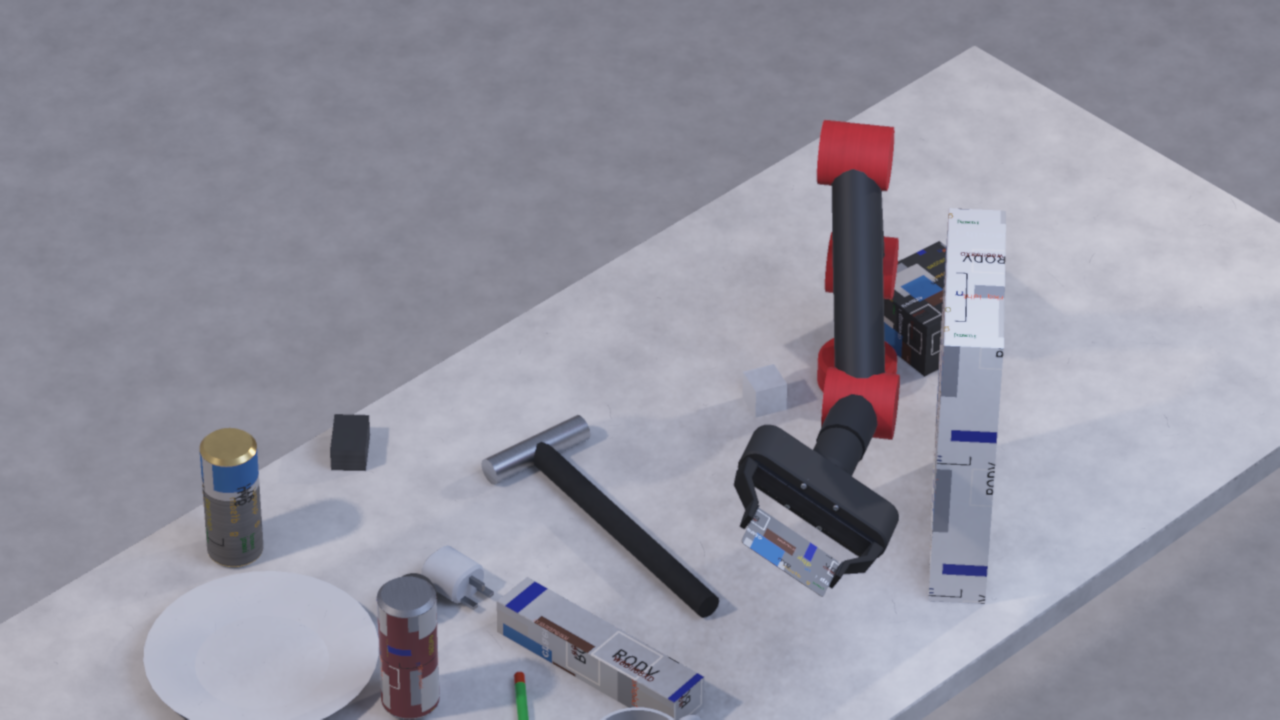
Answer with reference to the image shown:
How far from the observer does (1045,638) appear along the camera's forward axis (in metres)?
5.461

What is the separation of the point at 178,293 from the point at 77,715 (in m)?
1.907

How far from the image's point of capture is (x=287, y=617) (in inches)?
165.04

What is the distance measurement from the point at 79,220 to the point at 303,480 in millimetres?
1808

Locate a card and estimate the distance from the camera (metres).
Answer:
[790, 552], 3.911 metres

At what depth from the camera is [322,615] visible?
4186 millimetres

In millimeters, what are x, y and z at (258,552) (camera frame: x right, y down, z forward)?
(-357, 180, 4250)

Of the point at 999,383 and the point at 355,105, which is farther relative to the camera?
the point at 355,105

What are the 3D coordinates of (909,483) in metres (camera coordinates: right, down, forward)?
(0.258, 0.118, 4.346)

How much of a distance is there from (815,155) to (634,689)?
85.1 centimetres

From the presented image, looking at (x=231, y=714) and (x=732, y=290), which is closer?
(x=231, y=714)

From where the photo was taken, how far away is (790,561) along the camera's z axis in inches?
153.67

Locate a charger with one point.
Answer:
(455, 576)

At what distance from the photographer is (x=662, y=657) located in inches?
161.48

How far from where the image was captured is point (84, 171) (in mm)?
6158

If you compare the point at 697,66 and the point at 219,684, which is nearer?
the point at 219,684

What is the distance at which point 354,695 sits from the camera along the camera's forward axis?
13.430ft

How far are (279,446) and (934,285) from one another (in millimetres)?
1466

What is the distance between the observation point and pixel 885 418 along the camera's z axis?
407.3cm
